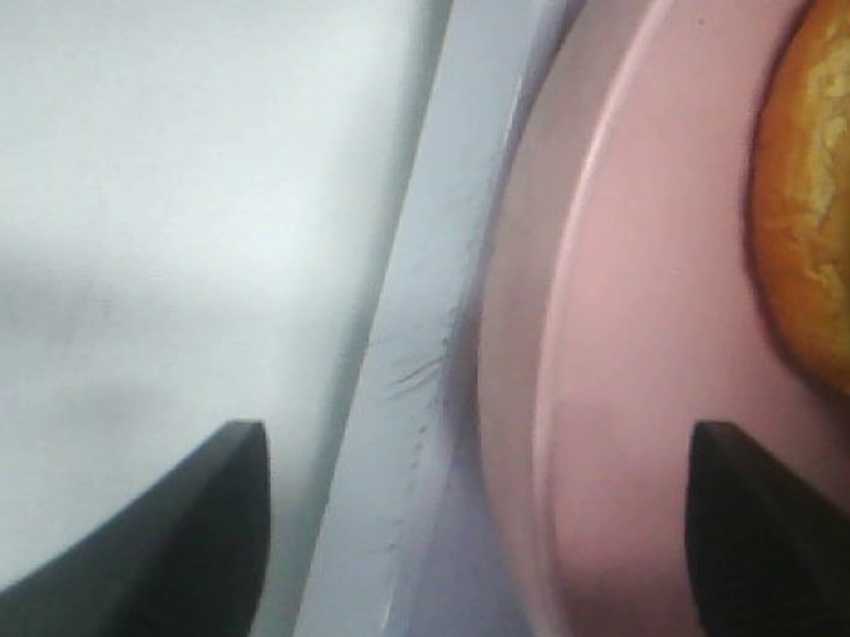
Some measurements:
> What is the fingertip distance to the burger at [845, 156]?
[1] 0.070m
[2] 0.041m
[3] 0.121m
3
